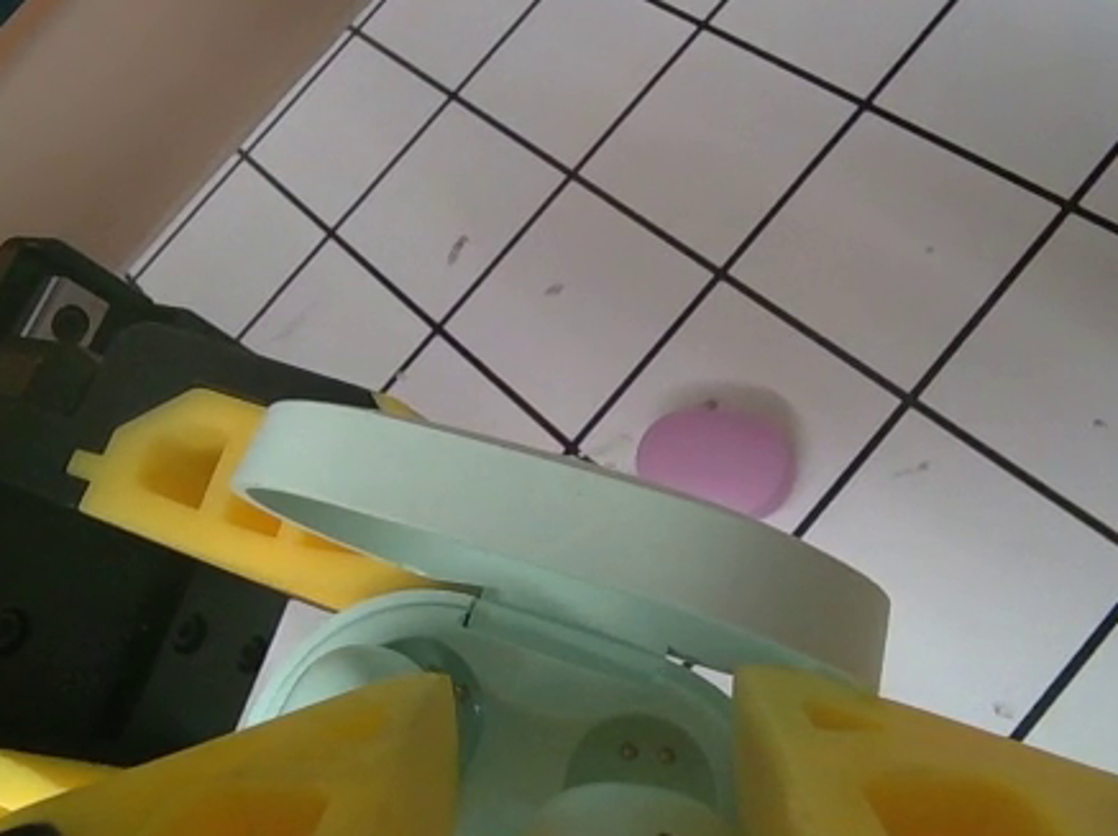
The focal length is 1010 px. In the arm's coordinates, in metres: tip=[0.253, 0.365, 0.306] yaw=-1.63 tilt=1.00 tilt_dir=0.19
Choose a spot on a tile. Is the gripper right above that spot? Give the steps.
Tile: pixel (1034, 60)
Spot straight below the gripper: (594, 720)
Offset right in the picture ~ 0.097 m
Offset up in the picture ~ 0.293 m
Picture right, in the arm's axes = (cos(yaw), sin(yaw)) = (cos(-1.63), sin(-1.63)) = (-0.059, -0.998)
Picture up, in the arm's axes = (-sin(yaw), cos(yaw)) = (0.998, -0.059)
Move = offset right * picture right + offset up * picture up = 0.097 * (-0.059, -0.998) + 0.293 * (0.998, -0.059) = (0.287, -0.114) m
New position = tip + move = (0.253, 0.365) + (0.287, -0.114) = (0.540, 0.251) m
Distance to move = sqrt(0.287**2 + (-0.114)**2) = 0.309 m
Lined up (within 0.02 m)? 0.309 >= 0.02, so no
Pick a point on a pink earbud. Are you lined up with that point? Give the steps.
Pink earbud: pixel (715, 448)
Spot straight below the gripper: (594, 720)
Offset right in the picture ~ -0.057 m, ignoring height (the point only appears right of the landing spot because of the viewpoint)
Offset up in the picture ~ 0.145 m
Picture right, in the arm's axes = (cos(yaw), sin(yaw)) = (cos(-1.63), sin(-1.63)) = (-0.059, -0.998)
Picture up, in the arm's axes = (-sin(yaw), cos(yaw)) = (0.998, -0.059)
Move = offset right * picture right + offset up * picture up = -0.057 * (-0.059, -0.998) + 0.145 * (0.998, -0.059) = (0.148, 0.048) m
New position = tip + move = (0.253, 0.365) + (0.148, 0.048) = (0.401, 0.413) m
Distance to move = sqrt(0.148**2 + 0.048**2) = 0.156 m
Lined up (within 0.02 m)? 0.156 >= 0.02, so no
